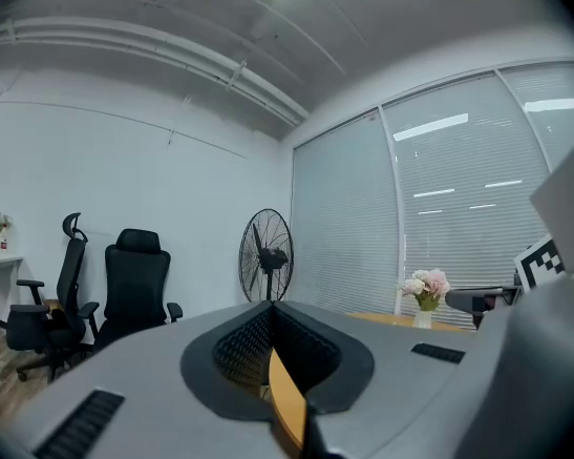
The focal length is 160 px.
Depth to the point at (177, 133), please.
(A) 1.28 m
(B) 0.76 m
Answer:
A
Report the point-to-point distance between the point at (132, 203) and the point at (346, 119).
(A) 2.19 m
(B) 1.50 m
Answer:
A
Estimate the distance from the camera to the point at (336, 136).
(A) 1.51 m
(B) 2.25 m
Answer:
A
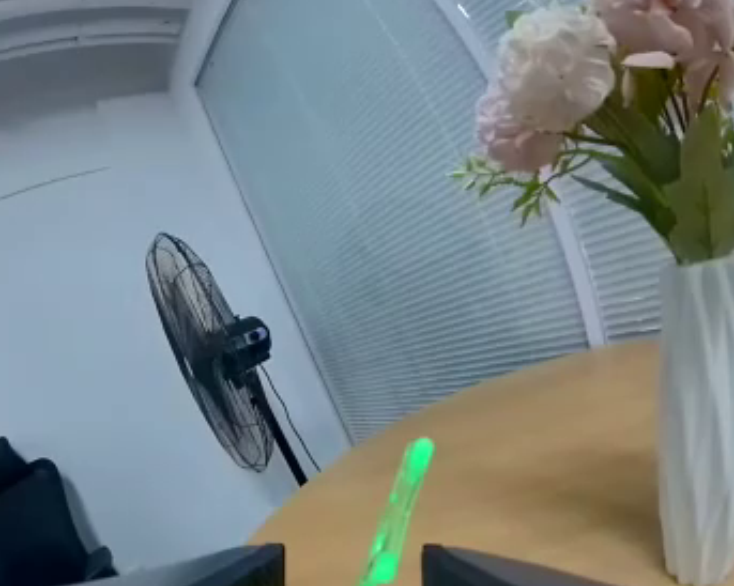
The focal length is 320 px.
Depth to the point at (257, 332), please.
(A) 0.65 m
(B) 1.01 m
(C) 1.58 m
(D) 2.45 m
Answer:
B
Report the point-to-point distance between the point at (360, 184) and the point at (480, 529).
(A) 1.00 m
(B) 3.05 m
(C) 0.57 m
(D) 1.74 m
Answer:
A
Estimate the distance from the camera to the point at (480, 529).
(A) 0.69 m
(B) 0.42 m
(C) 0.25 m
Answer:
C
